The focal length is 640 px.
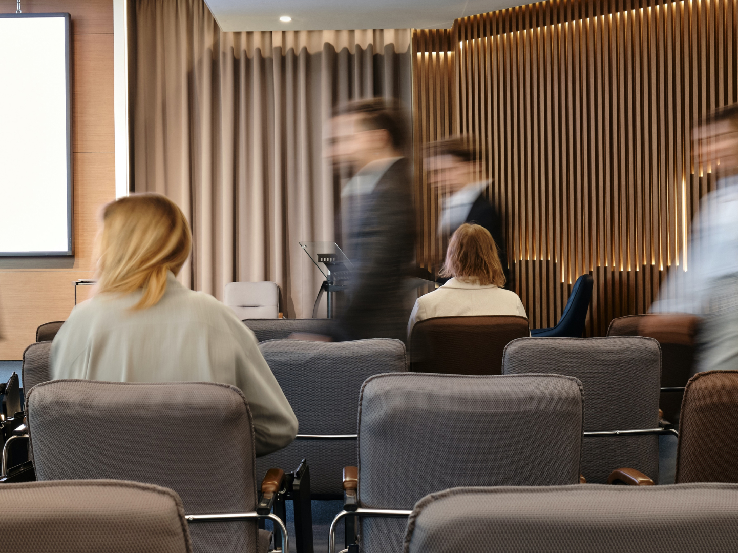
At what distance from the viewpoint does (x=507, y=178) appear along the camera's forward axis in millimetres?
6774

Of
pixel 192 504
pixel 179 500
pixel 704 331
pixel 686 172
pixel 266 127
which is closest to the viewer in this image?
pixel 179 500

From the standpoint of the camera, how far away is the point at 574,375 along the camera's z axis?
199 centimetres

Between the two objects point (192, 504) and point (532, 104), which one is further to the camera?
point (532, 104)

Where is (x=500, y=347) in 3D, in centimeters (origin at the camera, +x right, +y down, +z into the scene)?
(51, 28, 254)

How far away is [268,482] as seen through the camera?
4.96 ft

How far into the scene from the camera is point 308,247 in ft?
22.9

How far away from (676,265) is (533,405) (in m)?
5.17

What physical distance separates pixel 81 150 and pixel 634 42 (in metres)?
5.60

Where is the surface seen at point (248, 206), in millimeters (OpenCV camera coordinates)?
(-1348, -787, 7034)

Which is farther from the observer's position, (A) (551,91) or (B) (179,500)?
(A) (551,91)

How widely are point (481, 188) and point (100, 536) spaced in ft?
10.6

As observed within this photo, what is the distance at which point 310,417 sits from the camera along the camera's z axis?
2136 millimetres

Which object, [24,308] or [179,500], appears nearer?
[179,500]

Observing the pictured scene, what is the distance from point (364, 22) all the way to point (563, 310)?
3.54 metres

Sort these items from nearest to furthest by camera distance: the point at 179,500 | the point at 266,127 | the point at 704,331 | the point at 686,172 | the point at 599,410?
the point at 179,500 < the point at 599,410 < the point at 704,331 < the point at 686,172 < the point at 266,127

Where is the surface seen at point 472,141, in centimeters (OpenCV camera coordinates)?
(75, -99, 471)

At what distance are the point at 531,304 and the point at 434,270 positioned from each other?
1.13 meters

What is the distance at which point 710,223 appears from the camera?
2.47 meters

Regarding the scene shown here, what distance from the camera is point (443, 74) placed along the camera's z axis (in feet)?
22.9

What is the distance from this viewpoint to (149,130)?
6930 mm

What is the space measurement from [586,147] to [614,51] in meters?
0.92

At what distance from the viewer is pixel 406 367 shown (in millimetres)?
2132
